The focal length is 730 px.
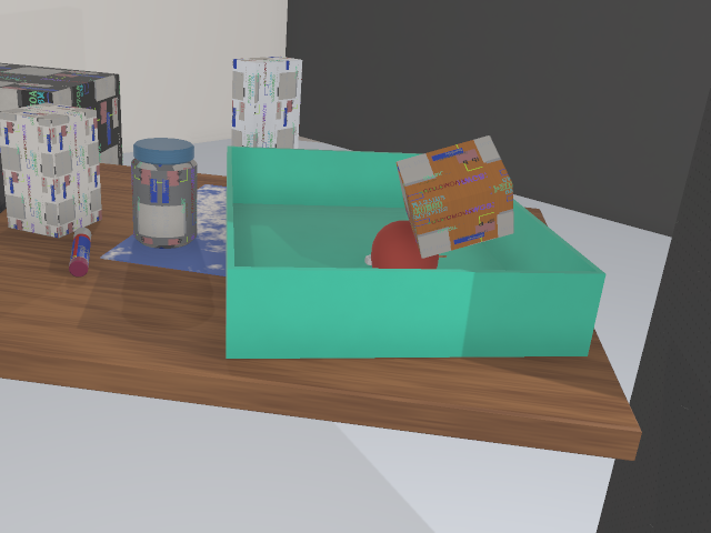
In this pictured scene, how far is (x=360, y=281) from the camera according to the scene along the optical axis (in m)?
0.554

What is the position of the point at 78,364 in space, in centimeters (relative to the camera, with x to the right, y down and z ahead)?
(-21.1, 7.5, 55.0)

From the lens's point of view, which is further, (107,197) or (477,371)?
(107,197)

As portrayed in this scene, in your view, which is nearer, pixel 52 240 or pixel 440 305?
pixel 440 305

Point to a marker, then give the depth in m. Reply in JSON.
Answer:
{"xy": [80, 252], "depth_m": 0.696}

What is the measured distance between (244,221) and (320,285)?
332mm

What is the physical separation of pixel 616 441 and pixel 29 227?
0.619 m

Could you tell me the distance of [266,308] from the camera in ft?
1.805

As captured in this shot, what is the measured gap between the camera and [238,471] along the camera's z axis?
1.824 meters

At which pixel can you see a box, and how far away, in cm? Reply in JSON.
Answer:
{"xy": [50, 168], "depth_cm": 74.5}

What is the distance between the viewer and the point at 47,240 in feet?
2.510

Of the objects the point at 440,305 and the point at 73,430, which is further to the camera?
the point at 73,430

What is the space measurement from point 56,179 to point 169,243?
0.134 m

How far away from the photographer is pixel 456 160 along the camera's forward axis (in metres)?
0.627

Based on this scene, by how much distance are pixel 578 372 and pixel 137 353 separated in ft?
1.150

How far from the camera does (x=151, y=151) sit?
0.723 m

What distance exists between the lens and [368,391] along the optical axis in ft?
1.763

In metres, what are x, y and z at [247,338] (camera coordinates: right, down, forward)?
(-0.083, 0.055, 0.557)

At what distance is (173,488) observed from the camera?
5.728 ft
